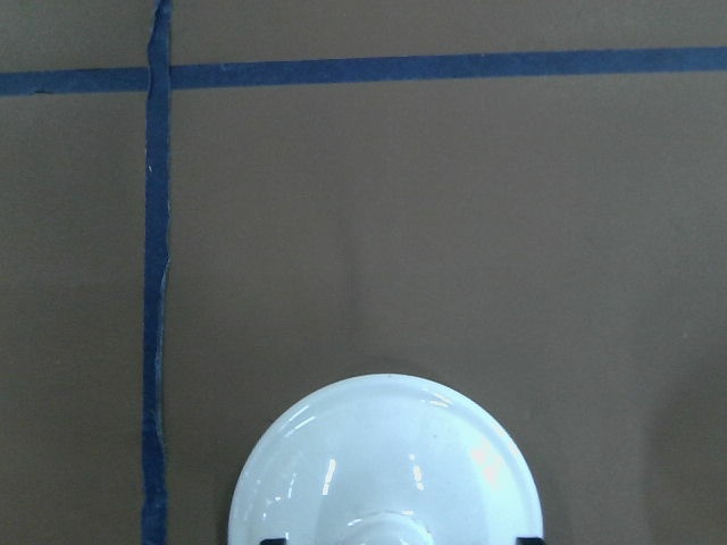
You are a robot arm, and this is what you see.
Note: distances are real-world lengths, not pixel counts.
Estimate the distance that separates the spot at pixel [628, 125] and the spot at pixel [341, 325]. Reply in plain English. -> roughly 13.5 cm
depth from camera for the spot at pixel [620, 459]
Reply in plain English. -> Roughly 19.3 cm from the viewpoint.
Give me the range from the camera to the spot at pixel [504, 317]. Reply in plain English. -> Approximately 19.8 cm.
